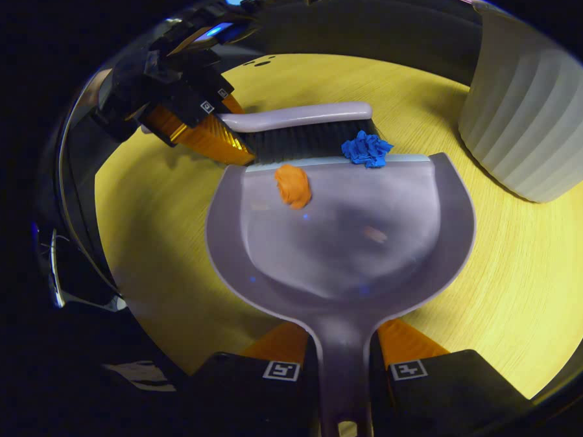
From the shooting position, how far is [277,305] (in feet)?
0.407

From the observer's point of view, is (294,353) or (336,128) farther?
(336,128)

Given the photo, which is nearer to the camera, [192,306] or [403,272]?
[403,272]

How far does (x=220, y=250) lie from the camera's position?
0.479 ft

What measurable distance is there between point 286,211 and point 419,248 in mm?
110

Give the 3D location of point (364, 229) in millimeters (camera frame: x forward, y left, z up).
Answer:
(148, -54, -9)

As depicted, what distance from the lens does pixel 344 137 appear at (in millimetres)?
162

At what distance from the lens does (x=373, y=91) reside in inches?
9.68

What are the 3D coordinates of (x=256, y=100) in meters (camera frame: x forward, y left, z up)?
(0.298, 0.072, 0.223)

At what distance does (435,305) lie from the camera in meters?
0.112

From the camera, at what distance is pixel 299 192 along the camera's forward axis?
0.162 metres

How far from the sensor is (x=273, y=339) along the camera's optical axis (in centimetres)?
9.5

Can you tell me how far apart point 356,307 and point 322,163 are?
133 mm

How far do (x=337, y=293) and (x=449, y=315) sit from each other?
0.297ft

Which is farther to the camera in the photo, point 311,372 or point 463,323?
point 463,323

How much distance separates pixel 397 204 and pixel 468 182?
9.4cm

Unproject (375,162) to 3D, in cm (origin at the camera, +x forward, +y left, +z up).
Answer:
(15.1, -6.6, 5.2)

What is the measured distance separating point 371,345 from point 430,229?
10.7 centimetres

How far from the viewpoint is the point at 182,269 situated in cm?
18.3

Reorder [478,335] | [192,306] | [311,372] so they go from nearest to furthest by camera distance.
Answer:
1. [311,372]
2. [478,335]
3. [192,306]

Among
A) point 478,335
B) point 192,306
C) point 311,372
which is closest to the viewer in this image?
point 311,372

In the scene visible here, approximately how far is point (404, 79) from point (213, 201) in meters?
0.389

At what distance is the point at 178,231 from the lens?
8.13 inches
